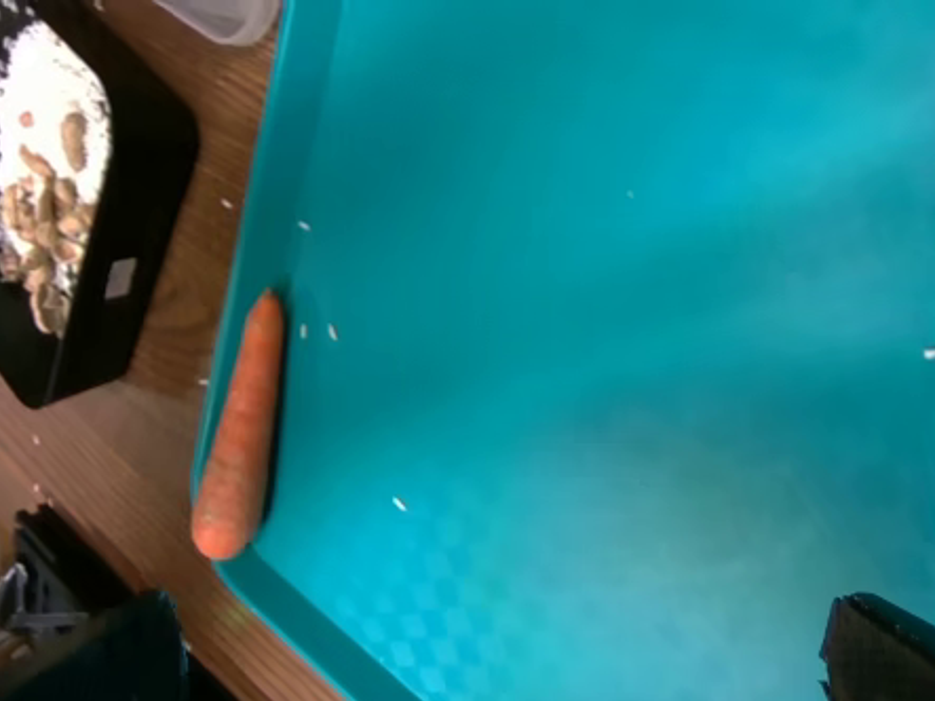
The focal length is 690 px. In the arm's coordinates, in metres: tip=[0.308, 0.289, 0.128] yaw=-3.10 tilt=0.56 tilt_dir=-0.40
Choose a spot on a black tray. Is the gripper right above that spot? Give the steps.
Black tray: at (58, 366)
Spot straight below the gripper: (726, 417)
Error right in the picture ≈ -0.311 m
Error up in the picture ≈ -0.009 m (as if seen from straight overhead; perspective puts the point's pixel above the landing spot)
Picture right, in the arm's axes = (cos(yaw), sin(yaw)) = (cos(-3.10), sin(-3.10)) = (-0.999, -0.042)
Picture up, in the arm's axes = (-sin(yaw), cos(yaw)) = (0.042, -0.999)
Move = error right * picture right + error up * picture up = -0.311 * (-0.999, -0.042) + (-0.009) * (0.042, -0.999) = (0.310, 0.022) m
Target = tip + move = (0.308, 0.289) + (0.310, 0.022) = (0.618, 0.311) m
Length of the move = sqrt(0.310^2 + 0.022^2) = 0.311 m
Lined up (within 0.02 m)? 0.311 >= 0.02, so no
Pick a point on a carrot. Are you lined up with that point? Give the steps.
Carrot: at (226, 509)
Spot straight below the gripper: (726, 417)
Error right in the picture ≈ -0.210 m
Error up in the picture ≈ -0.067 m
Picture right, in the arm's axes = (cos(yaw), sin(yaw)) = (cos(-3.10), sin(-3.10)) = (-0.999, -0.042)
Picture up, in the arm's axes = (-sin(yaw), cos(yaw)) = (0.042, -0.999)
Move = error right * picture right + error up * picture up = -0.210 * (-0.999, -0.042) + (-0.067) * (0.042, -0.999) = (0.207, 0.076) m
Target = tip + move = (0.308, 0.289) + (0.207, 0.076) = (0.515, 0.365) m
Length of the move = sqrt(0.207^2 + 0.076^2) = 0.221 m
Lined up (within 0.02 m)? 0.221 >= 0.02, so no
